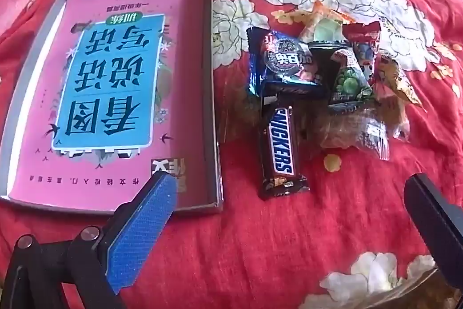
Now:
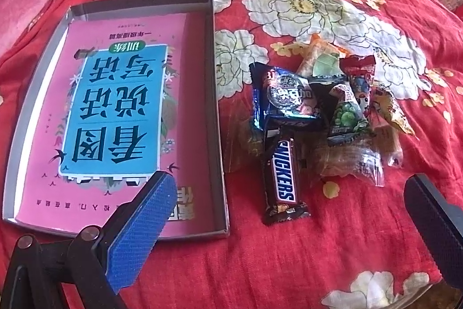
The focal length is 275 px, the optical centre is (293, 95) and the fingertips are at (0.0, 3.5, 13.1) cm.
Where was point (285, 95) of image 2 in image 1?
[283, 60]
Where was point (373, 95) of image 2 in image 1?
[379, 63]
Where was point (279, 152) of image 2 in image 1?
[276, 120]
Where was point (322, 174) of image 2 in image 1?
[323, 145]
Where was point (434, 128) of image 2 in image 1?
[443, 102]
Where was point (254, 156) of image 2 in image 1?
[251, 125]
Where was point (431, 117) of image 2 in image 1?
[440, 90]
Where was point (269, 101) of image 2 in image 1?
[266, 65]
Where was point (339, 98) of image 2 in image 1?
[341, 63]
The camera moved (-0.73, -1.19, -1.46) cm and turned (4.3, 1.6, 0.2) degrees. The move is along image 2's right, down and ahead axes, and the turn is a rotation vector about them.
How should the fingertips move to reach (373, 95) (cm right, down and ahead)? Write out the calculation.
Match in image 1: (379, 63)
Lens distortion: too large to triangulate
Estimated depth: about 27.6 cm
Right of the camera: about 8.4 cm
Down from the camera: about 0.0 cm
From the fingertips = (right, down, depth) - fingertips = (8.4, 0.0, 27.6) - (0.0, 3.5, 13.1) = (8.4, -3.5, 14.5) cm
Between the fingers? no
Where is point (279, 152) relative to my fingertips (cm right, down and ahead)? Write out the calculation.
Match in image 1: (276, 120)
Lens distortion: small
Without the rotation = (276, 120) rotated by (-4.3, -1.6, -0.2) degrees = (268, 141)
Shift in x = 268 - 279 = -11 px
Pixels from centre = 268 - 293 = -25 px
Depth = (focal length * move right - pixels from centre * move ahead) / shift = (275 * (-0.73) - (-25) * (-1.46)) / (-11) = (-200.75 - 36.5) / (-11) = -237.25 / (-11) = 21.6 cm
Right of the camera = (x - centre x) * depth / focal length = (279 - 293) * 21.6 / 275 = -1.1 cm
Down from the camera = (y - centre y) * depth / focal length = (152 - 95) * 21.6 / 275 = 4.5 cm
From the fingertips = (right, down, depth) - fingertips = (-1.1, 4.5, 21.6) - (0.0, 3.5, 13.1) = (-1.1, 1.0, 8.5) cm
Between the fingers? no
